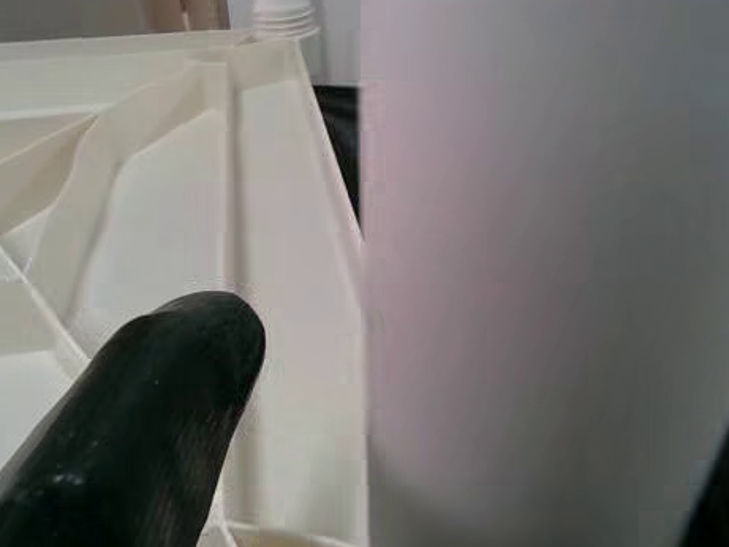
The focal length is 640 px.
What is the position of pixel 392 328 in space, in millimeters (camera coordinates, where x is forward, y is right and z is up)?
(67, 3, -6)

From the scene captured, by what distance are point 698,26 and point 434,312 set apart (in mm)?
33

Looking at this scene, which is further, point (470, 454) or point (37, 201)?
point (37, 201)

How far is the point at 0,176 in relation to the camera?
9.04 inches

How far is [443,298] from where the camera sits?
2.41 inches

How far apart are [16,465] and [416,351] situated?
40 millimetres

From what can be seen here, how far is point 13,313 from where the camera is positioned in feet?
0.563

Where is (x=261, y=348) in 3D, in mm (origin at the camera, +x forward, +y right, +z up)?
(99, -16, -12)

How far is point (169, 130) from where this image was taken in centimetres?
29.7

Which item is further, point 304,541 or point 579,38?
point 304,541

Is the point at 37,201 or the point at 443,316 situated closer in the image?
the point at 443,316

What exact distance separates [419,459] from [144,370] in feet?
0.105

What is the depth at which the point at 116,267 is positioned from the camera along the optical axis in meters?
0.200

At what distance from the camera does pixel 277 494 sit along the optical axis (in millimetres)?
118

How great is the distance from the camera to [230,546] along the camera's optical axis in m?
0.100

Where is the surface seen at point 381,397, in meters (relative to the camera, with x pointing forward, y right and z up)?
(0.073, 0.002, -0.014)

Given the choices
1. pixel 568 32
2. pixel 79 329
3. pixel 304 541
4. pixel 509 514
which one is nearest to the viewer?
pixel 568 32

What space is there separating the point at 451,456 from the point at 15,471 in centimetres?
4.3

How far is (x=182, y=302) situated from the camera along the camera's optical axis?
0.089m

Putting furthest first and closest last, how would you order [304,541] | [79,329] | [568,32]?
[79,329] → [304,541] → [568,32]

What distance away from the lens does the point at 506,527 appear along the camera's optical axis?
6.9cm

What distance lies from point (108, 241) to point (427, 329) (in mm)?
177

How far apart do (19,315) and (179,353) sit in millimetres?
119
